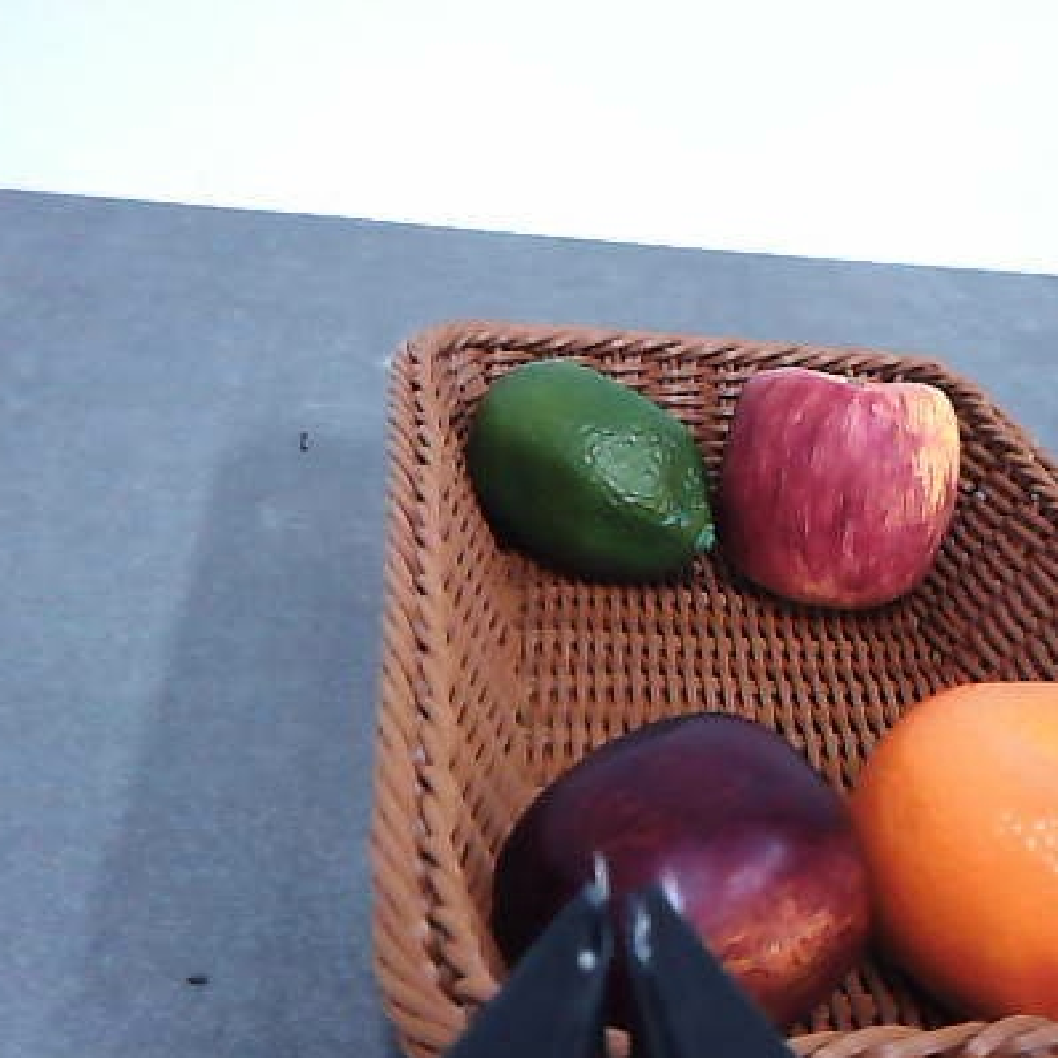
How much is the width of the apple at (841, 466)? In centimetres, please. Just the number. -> 6.7
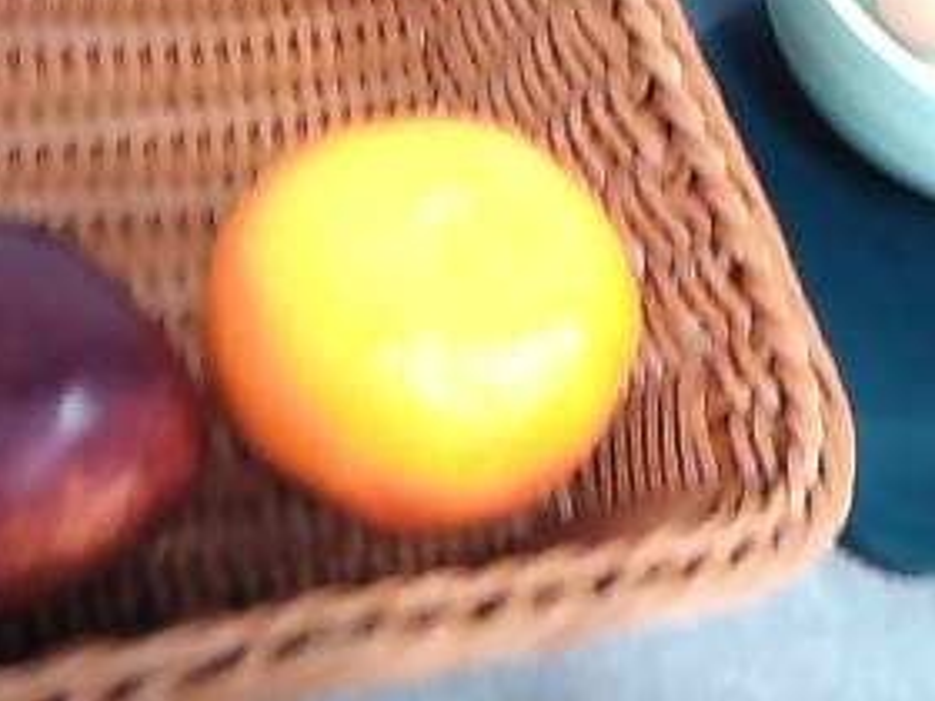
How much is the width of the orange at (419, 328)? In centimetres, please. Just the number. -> 7.2
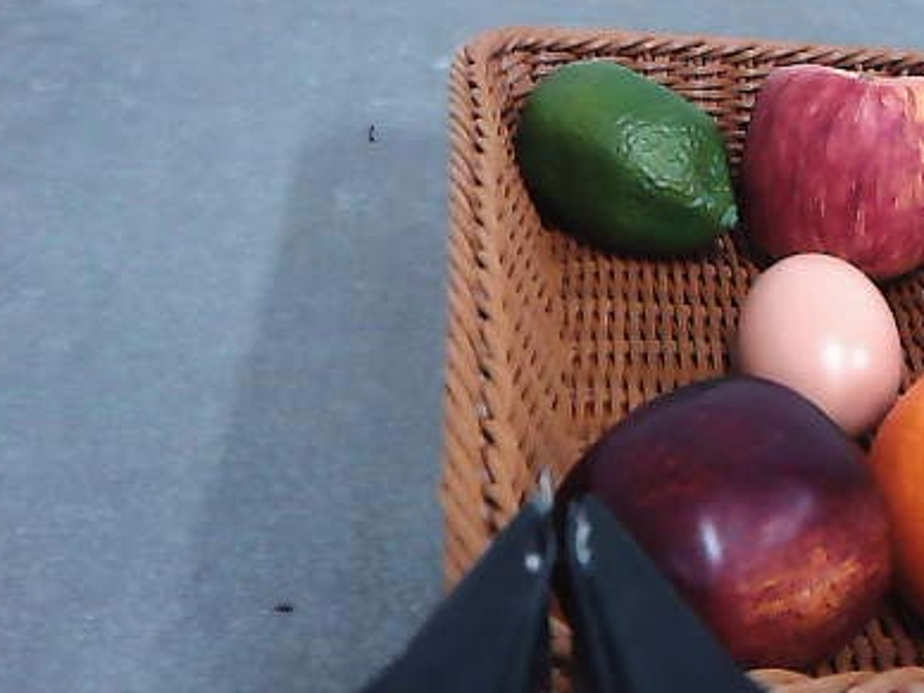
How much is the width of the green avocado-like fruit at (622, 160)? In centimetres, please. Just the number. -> 8.0
